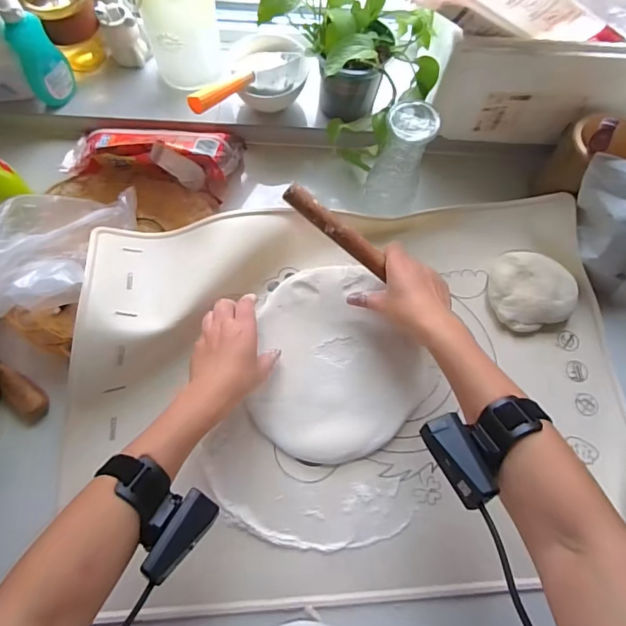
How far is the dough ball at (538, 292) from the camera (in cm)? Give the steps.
Edge pixels: (485, 292), (579, 292)
Physical span ~ 11.9 cm
Apparent span = 579 - 485 = 94 px
Focal length ~ 460 px
Distance from the camera = focal length * physical span / apparent span = 460 * 11.9 / 94 = 58.2 cm
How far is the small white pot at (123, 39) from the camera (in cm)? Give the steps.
Edge pixels: (111, 2), (134, 68)
Physical span ~ 10.1 cm
Apparent span = sqrt((134 - 111)**2 + (68 - 2)**2) = 70 px
Distance from the camera = focal length * physical span / apparent span = 460 * 10.1 / 70 = 66.4 cm
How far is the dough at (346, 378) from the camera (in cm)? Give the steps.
Edge pixels: (335, 265), (335, 465)
Physical span ~ 24.4 cm
Apparent span = 465 - 265 = 200 px
Distance from the camera = focal length * physical span / apparent span = 460 * 24.4 / 200 = 56.1 cm
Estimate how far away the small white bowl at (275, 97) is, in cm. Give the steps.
Edge pixels: (269, 33), (269, 114)
Physical span ~ 11.3 cm
Apparent span = 114 - 33 = 81 px
Distance from the camera = focal length * physical span / apparent span = 460 * 11.3 / 81 = 64.2 cm
